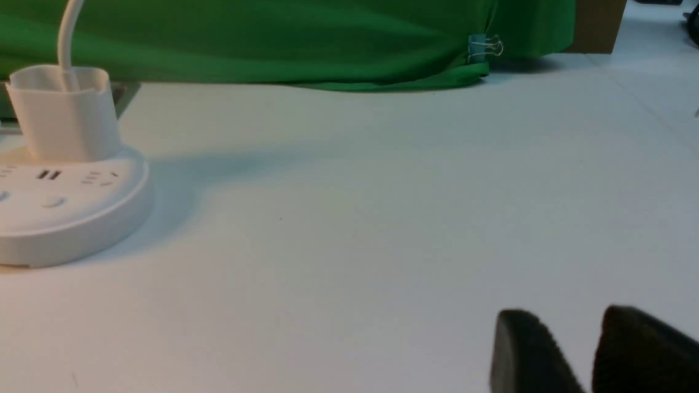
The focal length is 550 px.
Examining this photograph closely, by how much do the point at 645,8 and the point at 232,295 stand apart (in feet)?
3.28

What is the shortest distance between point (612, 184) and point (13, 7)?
24.81 inches

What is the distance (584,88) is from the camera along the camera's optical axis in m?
0.67

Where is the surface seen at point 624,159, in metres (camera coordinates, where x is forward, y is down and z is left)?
(0.518, -0.035, -0.258)

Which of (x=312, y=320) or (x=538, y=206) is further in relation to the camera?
(x=538, y=206)

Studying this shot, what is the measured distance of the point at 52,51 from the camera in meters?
0.62

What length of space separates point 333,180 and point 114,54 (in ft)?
1.08

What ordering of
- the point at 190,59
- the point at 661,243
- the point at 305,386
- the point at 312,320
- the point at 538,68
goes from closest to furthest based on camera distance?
1. the point at 305,386
2. the point at 312,320
3. the point at 661,243
4. the point at 190,59
5. the point at 538,68

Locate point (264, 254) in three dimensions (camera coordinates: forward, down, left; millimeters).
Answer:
(386, 40, 59)

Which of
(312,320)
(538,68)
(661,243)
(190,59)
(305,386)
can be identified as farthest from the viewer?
(538,68)

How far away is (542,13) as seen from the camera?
2.168ft

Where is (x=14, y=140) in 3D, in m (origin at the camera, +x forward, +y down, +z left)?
(0.504, -0.050, 0.296)

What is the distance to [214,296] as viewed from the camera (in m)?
0.35

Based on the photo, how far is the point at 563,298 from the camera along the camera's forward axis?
13.89 inches

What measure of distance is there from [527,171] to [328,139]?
0.19 meters

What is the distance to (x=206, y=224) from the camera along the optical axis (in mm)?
413

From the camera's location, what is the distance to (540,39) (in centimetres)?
67.9

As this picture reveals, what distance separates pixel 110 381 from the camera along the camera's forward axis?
292 millimetres

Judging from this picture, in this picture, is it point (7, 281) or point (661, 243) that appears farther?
point (661, 243)

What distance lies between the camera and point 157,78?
2.129 ft

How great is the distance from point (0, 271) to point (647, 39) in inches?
35.03

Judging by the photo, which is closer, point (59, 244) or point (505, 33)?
point (59, 244)

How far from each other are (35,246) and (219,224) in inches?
4.60
